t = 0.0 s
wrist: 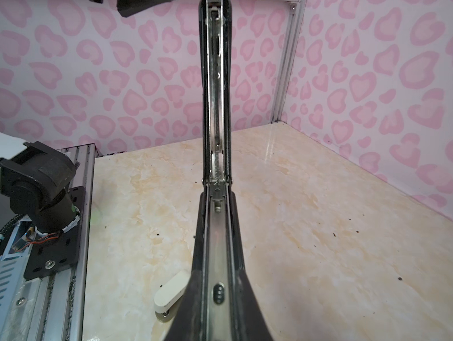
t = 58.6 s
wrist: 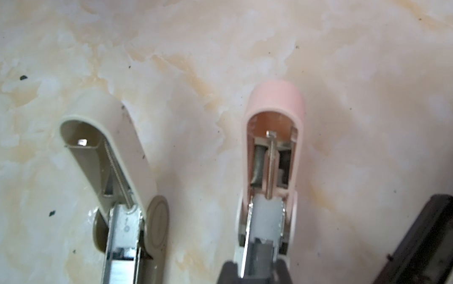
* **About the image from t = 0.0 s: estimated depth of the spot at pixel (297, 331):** 26.6 centimeters
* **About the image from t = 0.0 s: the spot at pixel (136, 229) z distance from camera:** 37.4 centimeters
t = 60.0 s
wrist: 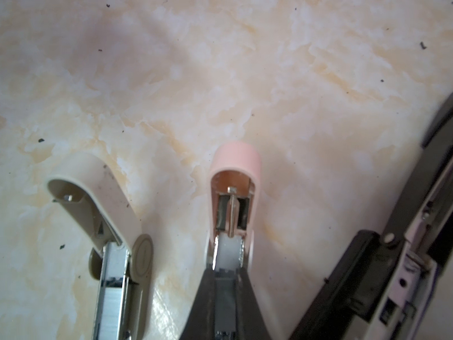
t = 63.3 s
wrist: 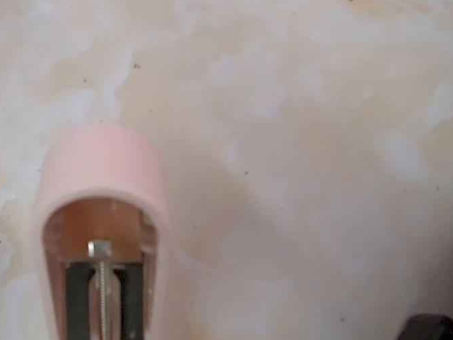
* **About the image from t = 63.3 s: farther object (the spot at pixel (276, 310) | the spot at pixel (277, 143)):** the spot at pixel (277, 143)
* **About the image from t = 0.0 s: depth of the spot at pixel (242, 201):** 45.0 centimeters
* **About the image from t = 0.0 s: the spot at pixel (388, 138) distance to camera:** 54.6 centimeters
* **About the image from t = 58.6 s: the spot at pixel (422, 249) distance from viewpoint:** 12.7 centimeters
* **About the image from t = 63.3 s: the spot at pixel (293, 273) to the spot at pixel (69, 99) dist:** 8.7 centimeters
